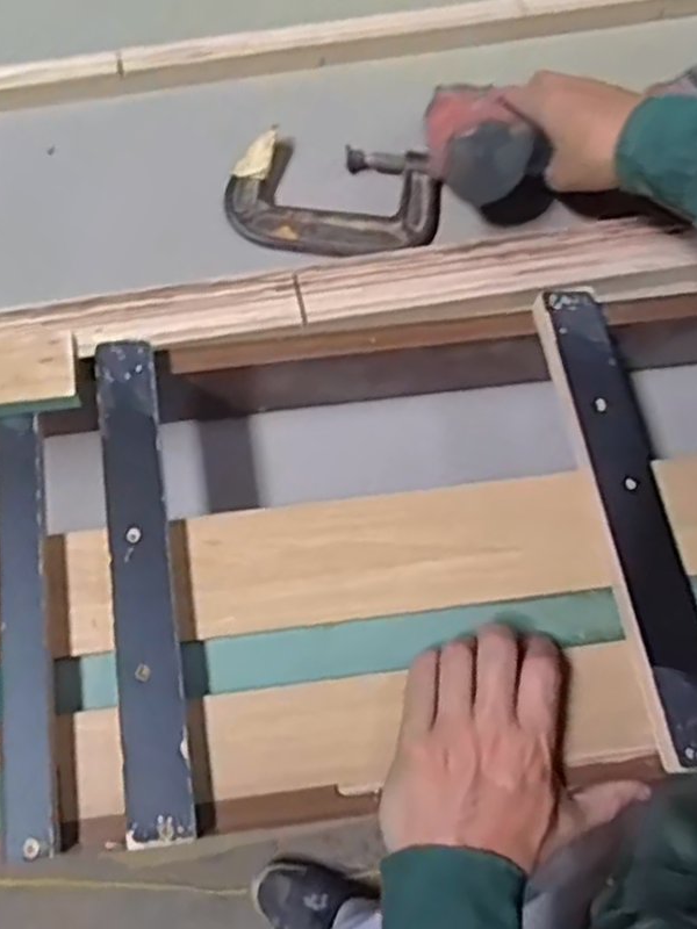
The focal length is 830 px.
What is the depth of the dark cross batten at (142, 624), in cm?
48.3
